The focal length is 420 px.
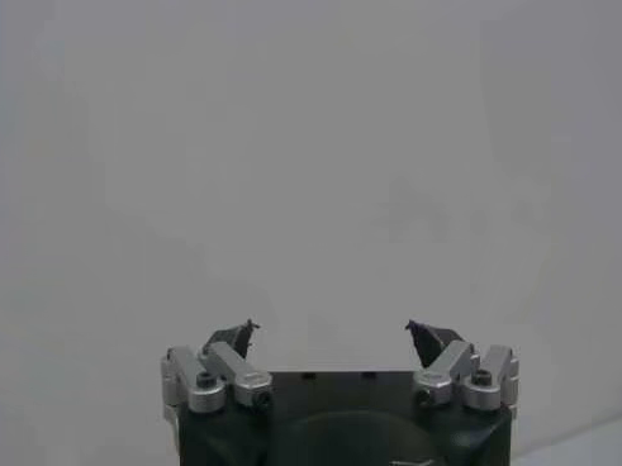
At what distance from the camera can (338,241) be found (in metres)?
0.488

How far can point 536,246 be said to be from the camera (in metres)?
0.482

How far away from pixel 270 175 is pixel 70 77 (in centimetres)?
25.7

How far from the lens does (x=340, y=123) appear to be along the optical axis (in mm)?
479

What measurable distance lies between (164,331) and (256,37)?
0.360 meters

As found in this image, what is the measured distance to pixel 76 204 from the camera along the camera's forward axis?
49.1cm

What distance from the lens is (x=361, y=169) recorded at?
1.582 ft

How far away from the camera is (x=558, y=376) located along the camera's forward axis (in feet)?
1.616

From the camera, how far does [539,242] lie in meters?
0.482

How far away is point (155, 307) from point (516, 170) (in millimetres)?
453

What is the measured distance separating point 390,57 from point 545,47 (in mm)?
174

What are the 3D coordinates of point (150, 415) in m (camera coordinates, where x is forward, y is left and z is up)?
(0.506, 0.197, -0.224)

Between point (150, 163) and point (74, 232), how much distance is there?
0.406 feet

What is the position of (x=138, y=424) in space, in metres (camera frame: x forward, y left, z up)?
(0.508, 0.212, -0.236)

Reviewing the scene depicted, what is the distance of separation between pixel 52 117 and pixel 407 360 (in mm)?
505

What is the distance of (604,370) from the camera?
0.493 metres

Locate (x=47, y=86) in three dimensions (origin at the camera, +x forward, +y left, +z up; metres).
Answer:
(0.478, 0.306, 0.169)

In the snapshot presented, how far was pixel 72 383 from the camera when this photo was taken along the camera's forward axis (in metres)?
0.507
